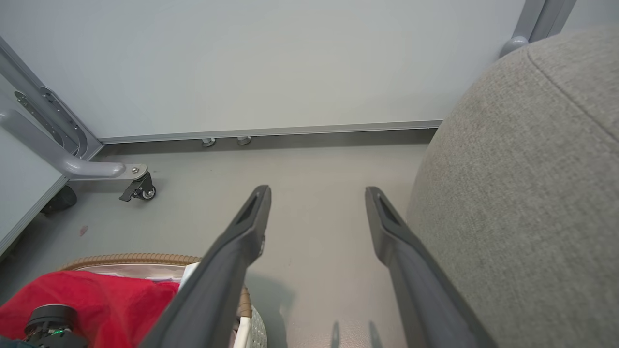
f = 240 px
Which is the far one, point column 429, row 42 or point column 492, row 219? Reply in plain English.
From the camera's viewpoint, the farther of point column 429, row 42 and point column 492, row 219 is point column 429, row 42.
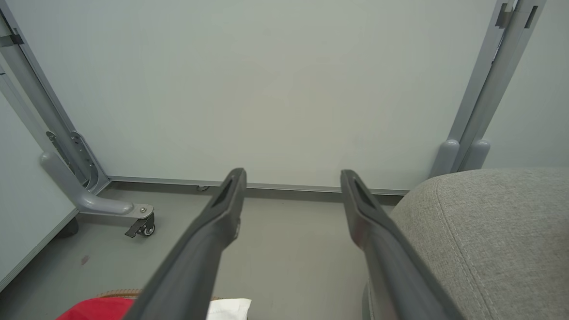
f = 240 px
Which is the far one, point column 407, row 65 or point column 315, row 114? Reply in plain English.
From the camera's viewpoint, the farther of point column 407, row 65 and point column 315, row 114 is point column 315, row 114.
